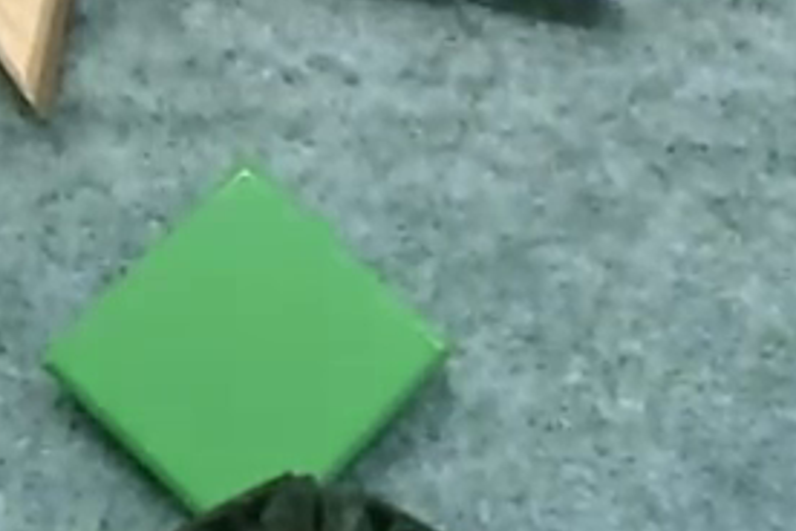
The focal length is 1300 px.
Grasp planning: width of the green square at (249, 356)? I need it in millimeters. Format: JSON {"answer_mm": 35}
